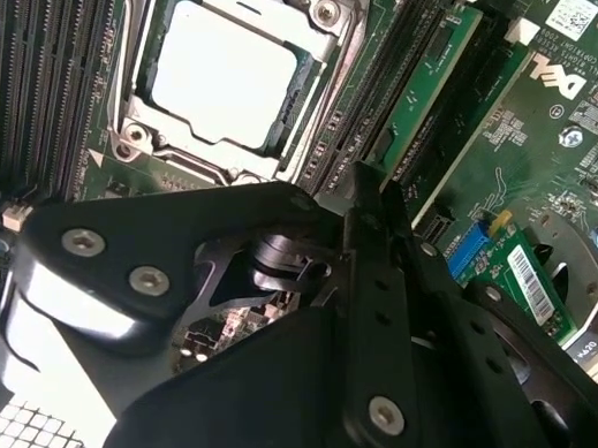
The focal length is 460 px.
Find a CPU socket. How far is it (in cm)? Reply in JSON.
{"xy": [243, 46], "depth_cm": 15.1}
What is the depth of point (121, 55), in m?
0.158
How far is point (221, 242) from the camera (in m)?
0.096
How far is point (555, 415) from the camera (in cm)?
9.7
